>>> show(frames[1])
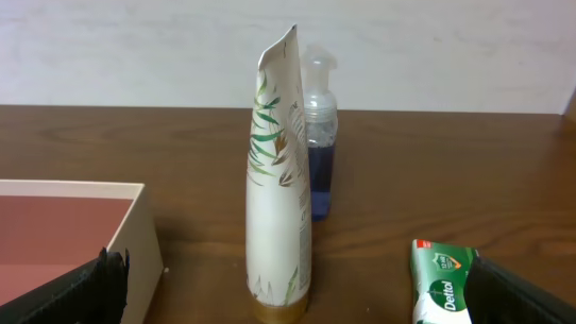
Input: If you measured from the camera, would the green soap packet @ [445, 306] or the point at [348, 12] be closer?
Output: the green soap packet @ [445, 306]
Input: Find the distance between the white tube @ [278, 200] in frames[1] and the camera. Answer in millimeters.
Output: 207mm
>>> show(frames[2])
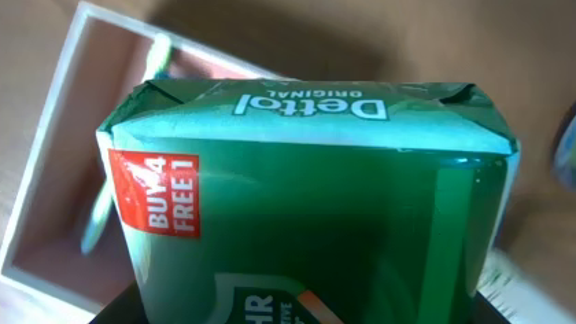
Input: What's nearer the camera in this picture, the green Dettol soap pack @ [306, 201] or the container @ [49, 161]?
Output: the green Dettol soap pack
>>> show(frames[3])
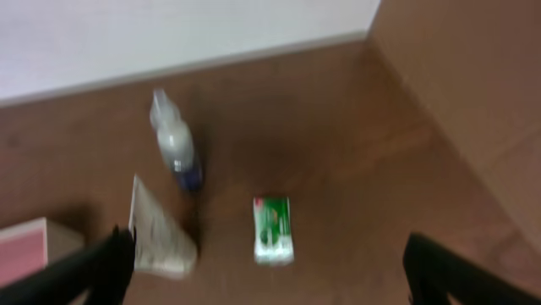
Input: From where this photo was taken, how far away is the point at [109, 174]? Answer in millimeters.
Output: 466mm
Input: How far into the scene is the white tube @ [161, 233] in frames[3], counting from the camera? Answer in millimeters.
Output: 274mm
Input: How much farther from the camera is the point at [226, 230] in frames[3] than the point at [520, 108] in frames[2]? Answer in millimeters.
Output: 83mm
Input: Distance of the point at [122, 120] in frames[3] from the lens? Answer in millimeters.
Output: 522mm
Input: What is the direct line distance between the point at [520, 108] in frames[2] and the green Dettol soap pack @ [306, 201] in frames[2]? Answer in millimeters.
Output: 348mm
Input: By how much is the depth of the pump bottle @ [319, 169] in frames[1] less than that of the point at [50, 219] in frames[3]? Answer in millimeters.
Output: 86mm
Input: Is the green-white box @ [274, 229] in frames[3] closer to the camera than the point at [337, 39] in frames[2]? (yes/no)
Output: no
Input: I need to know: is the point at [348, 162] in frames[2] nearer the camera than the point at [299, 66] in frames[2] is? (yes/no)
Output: yes
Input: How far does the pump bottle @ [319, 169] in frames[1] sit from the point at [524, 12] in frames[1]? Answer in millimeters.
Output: 472mm
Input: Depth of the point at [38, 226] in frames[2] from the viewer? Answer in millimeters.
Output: 333mm
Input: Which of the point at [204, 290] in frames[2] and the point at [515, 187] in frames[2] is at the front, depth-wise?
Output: the point at [204, 290] in frames[2]
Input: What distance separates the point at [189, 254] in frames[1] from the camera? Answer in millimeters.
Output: 323mm
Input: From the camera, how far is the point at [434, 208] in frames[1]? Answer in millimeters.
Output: 391mm
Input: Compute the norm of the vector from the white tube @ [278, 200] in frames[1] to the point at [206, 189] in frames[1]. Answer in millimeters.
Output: 221mm
